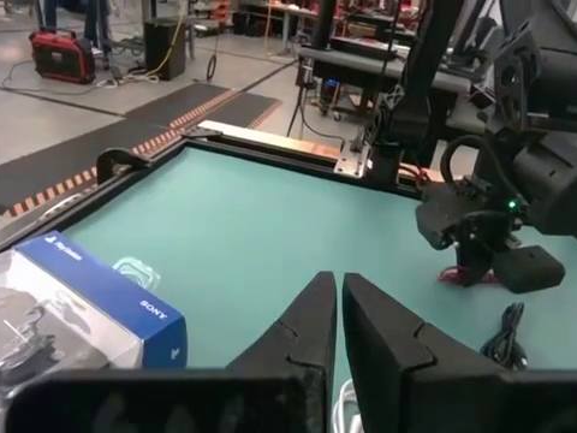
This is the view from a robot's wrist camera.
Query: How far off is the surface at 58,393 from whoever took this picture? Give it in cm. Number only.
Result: 3.5
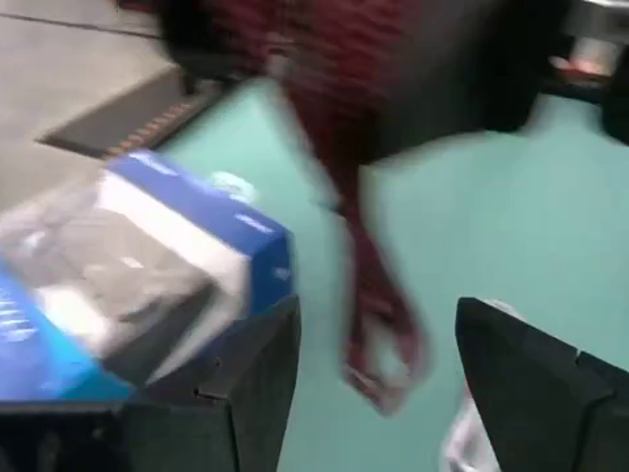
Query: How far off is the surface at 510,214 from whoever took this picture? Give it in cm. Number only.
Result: 44.4
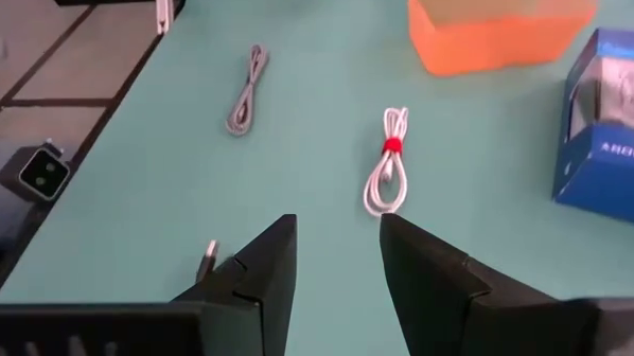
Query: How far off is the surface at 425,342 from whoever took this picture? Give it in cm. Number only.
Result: 7.7
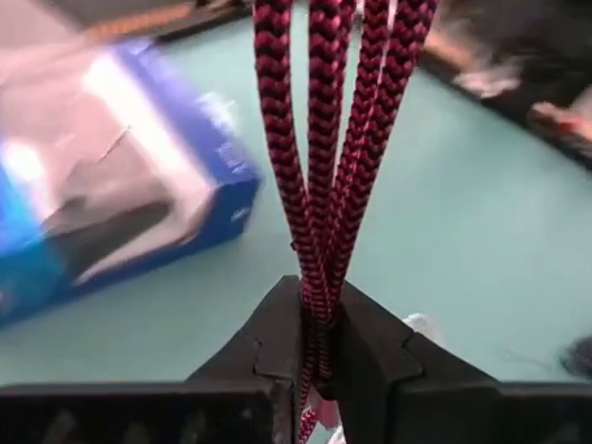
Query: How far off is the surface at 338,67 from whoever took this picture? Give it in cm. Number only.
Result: 6.9
